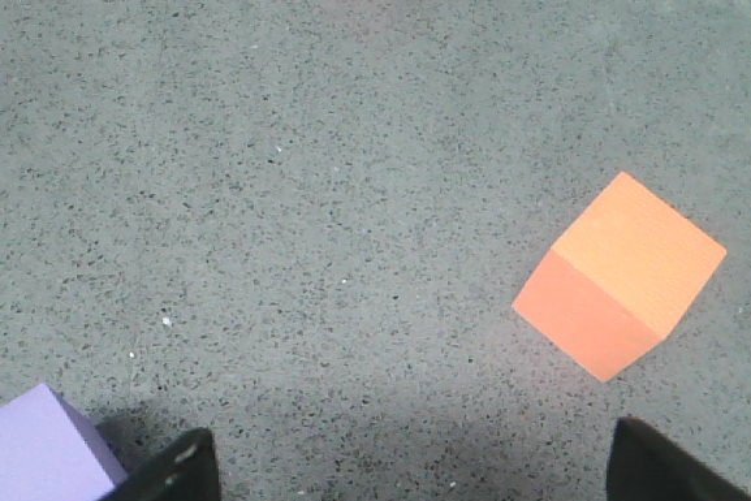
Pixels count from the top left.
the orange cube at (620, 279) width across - 6.0 centimetres.
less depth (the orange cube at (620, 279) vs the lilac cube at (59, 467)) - The lilac cube.
